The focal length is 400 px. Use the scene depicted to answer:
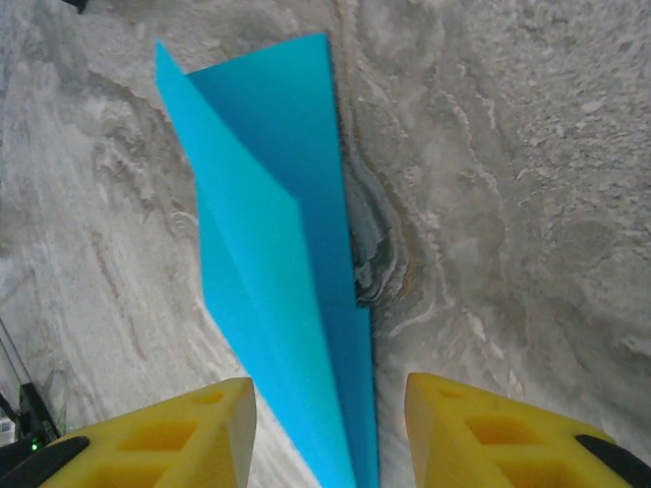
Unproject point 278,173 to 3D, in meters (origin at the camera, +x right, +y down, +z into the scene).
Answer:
(-0.019, -0.027, 0.152)

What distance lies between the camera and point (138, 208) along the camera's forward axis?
0.252 metres

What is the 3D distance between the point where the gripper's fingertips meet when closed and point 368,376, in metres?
0.044

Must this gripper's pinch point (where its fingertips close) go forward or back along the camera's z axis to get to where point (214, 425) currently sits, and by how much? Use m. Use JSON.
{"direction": "back", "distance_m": 0.025}

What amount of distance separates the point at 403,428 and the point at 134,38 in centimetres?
26.6

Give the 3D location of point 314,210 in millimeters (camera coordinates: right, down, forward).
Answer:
(-4, -12, 145)

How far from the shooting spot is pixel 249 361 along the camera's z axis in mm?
180

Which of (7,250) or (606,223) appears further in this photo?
(7,250)

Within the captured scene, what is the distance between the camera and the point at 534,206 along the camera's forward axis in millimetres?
102

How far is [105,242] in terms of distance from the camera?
0.290 meters

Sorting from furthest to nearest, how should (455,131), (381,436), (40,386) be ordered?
1. (40,386)
2. (381,436)
3. (455,131)

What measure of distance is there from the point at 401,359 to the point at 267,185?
71 mm

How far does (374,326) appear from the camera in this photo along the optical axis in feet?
0.449

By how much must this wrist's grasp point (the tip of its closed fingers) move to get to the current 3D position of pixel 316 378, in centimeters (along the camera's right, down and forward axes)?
(-0.4, 0.8, 3.6)

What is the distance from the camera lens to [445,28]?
116 millimetres

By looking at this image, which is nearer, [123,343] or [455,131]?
[455,131]

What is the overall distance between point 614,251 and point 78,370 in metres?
0.392

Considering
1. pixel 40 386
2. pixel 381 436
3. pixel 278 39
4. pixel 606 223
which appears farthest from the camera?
pixel 40 386

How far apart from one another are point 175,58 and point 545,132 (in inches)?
7.63

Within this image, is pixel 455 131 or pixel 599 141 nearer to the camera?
pixel 599 141

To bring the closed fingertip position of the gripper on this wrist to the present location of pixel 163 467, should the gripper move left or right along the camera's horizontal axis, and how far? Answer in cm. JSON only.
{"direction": "left", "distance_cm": 2.5}

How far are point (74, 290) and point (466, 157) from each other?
13.68 inches

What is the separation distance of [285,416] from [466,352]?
0.085 metres

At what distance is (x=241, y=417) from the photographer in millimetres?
82

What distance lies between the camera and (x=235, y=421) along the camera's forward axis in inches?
3.04

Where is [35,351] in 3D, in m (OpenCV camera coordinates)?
(-0.323, 0.119, 0.436)

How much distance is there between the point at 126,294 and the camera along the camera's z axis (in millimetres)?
269
